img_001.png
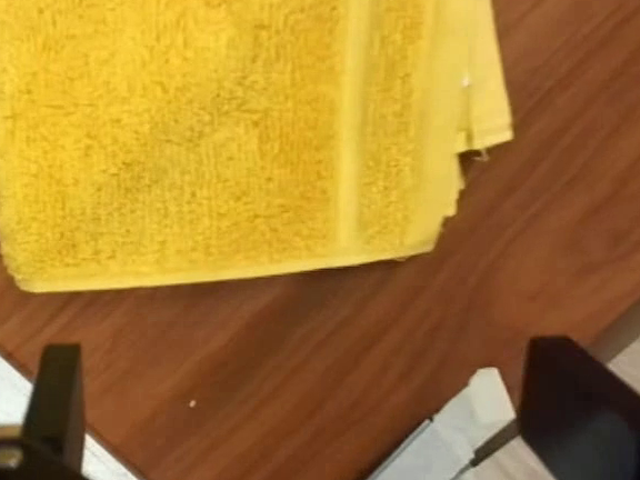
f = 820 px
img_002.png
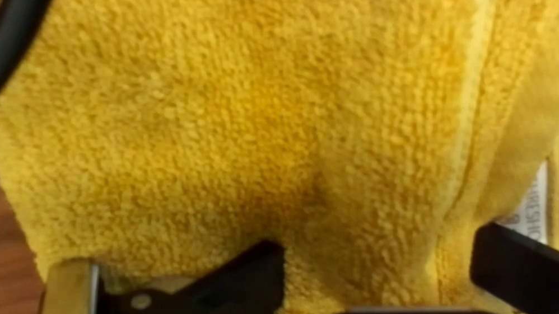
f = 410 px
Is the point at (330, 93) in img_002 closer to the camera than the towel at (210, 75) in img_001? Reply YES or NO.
YES
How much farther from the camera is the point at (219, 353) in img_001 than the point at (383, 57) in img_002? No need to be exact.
0.19 m
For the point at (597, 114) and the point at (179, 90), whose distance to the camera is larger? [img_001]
the point at (597, 114)
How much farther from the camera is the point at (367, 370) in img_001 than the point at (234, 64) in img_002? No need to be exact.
0.19 m
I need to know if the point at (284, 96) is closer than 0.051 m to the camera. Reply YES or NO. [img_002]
NO
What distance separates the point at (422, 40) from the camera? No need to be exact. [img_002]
0.10 m
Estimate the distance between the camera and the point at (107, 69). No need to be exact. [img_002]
0.10 m
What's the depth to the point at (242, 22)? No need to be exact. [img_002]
0.11 m
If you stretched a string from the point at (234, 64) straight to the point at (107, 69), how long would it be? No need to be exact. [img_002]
0.03 m
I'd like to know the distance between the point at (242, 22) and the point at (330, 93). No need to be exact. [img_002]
0.03 m
